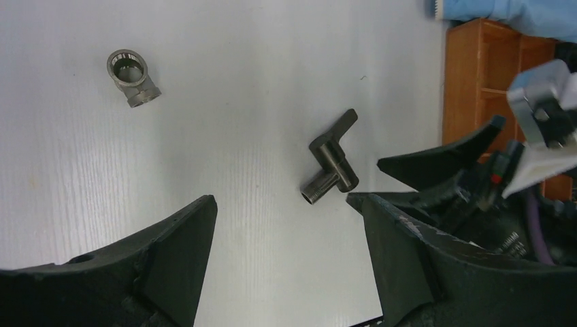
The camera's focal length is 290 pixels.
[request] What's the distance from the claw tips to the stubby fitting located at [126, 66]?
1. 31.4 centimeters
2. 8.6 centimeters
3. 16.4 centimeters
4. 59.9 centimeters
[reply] 3
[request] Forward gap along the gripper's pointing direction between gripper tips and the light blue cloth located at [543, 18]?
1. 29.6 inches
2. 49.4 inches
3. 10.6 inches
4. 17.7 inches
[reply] 3
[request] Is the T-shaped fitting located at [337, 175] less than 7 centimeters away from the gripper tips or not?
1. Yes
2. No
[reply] 2
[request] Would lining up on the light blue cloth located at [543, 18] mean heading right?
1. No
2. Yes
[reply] 2
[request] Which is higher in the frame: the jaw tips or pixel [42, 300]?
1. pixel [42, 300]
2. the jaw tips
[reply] 2
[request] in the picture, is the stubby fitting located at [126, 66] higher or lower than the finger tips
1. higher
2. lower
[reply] 1
